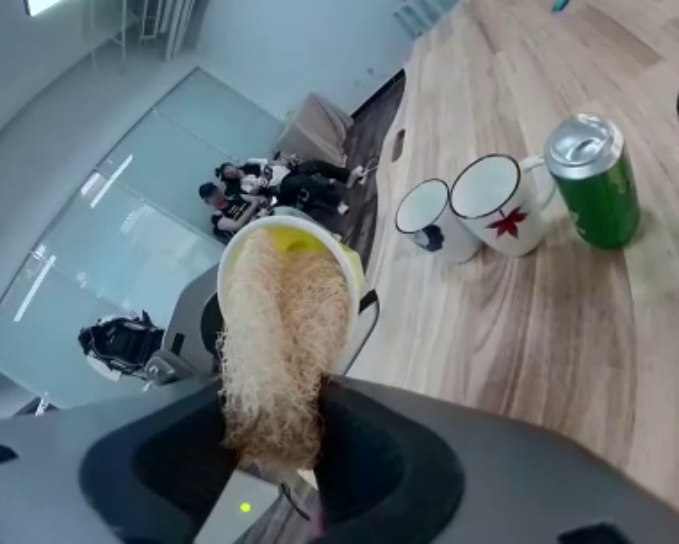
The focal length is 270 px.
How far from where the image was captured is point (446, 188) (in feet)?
0.968

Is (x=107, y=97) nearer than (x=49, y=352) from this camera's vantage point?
No

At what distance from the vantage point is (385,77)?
282.9 cm

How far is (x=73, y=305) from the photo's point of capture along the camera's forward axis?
1.765 meters

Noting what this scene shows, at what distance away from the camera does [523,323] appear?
0.844 ft

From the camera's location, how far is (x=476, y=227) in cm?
25.7

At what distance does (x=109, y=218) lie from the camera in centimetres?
202.4

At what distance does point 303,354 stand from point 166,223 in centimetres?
294.2

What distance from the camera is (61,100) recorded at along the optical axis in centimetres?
155.4

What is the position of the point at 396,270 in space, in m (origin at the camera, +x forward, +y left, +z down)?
(0.443, -0.092, -0.002)

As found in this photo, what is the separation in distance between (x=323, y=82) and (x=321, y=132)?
28.36 inches

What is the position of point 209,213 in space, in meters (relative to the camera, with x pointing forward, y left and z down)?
(2.680, 1.416, -0.639)

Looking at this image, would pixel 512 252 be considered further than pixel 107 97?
No

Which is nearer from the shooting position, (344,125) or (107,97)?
(107,97)

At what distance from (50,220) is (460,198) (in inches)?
121.04

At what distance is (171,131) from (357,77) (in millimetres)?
2370

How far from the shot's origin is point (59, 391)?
1587mm

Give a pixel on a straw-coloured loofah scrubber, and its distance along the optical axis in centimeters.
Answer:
(280, 341), 9.7 centimeters
